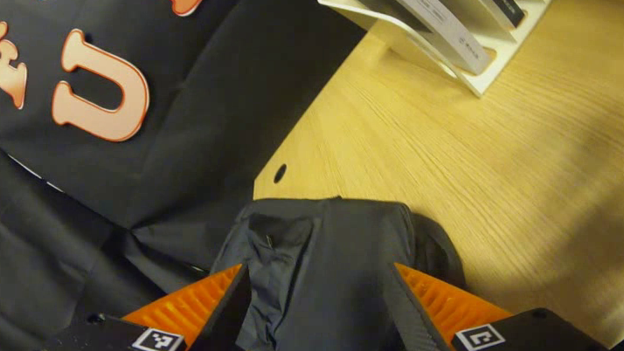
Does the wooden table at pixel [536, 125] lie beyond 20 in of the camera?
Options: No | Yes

No

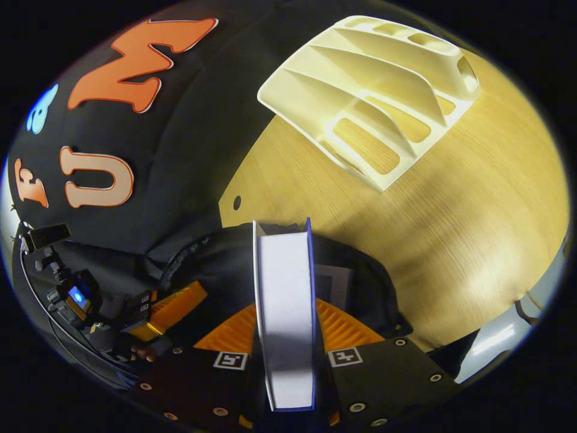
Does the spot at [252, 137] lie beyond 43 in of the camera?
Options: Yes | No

No

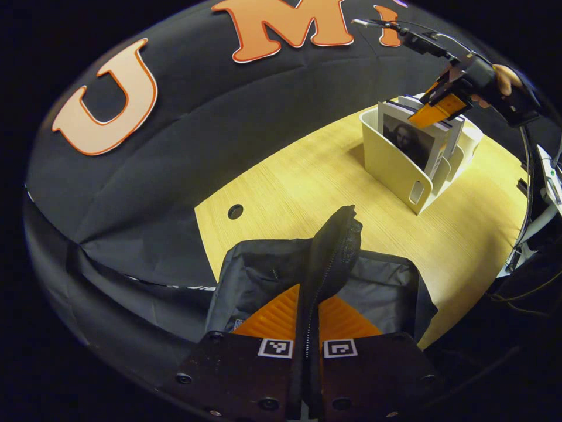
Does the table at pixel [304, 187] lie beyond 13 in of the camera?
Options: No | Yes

Yes

